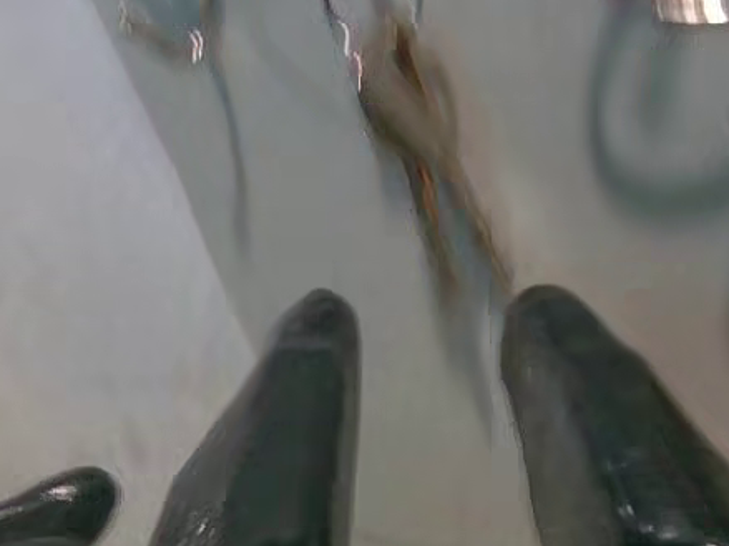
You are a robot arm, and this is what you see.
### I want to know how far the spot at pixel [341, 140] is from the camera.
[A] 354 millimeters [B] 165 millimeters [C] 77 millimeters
B

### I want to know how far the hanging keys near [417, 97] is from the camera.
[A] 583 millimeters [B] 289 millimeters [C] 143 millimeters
C

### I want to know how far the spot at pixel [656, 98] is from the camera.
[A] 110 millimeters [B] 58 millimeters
A

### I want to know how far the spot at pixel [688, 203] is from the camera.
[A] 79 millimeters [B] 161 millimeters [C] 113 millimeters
C

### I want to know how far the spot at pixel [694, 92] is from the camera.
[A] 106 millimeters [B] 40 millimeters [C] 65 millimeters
A

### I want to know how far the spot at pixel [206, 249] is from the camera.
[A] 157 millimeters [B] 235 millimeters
B

